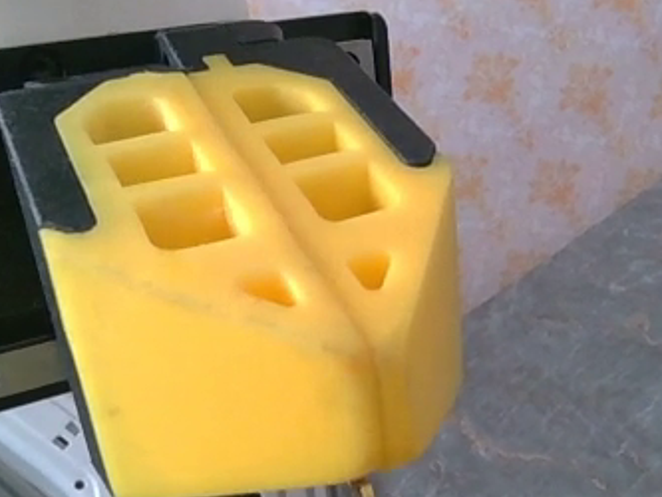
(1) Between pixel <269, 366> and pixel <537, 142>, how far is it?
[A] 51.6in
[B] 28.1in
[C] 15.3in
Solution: [B] 28.1in
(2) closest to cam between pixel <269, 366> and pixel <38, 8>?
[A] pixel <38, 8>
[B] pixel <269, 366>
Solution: [B] pixel <269, 366>
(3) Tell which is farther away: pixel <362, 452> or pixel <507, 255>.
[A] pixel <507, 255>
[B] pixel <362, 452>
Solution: [A] pixel <507, 255>
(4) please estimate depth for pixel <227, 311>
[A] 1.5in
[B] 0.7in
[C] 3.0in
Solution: [C] 3.0in
